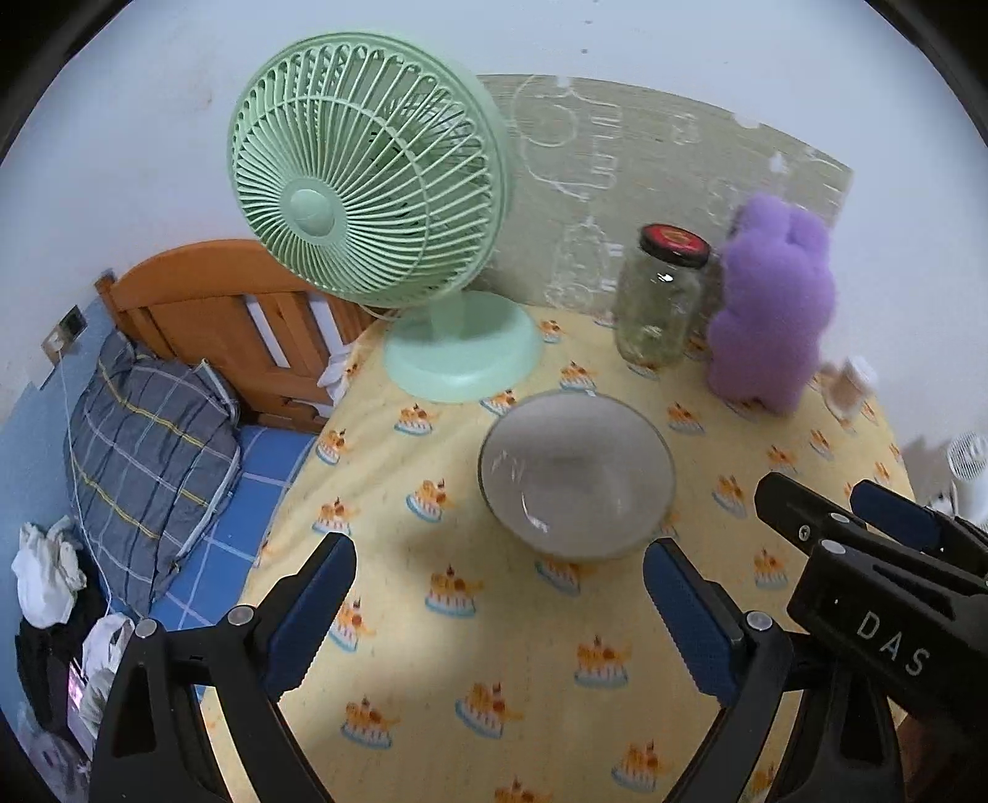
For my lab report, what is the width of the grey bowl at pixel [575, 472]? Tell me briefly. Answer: Approximately 0.126 meters.
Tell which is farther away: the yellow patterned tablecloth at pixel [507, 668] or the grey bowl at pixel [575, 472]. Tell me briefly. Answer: The grey bowl is the farther one.
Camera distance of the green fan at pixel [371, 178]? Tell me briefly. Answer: That's 0.158 meters.
